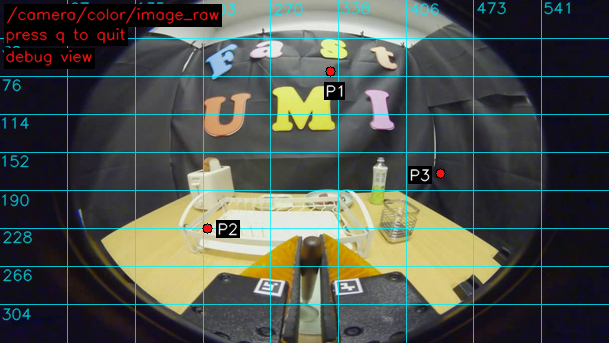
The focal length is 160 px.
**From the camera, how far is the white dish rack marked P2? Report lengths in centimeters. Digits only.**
36.9

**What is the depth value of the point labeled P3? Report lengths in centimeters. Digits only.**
77.6

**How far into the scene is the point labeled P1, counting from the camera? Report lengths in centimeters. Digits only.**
80.5

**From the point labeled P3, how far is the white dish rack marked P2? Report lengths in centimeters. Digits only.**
126.3

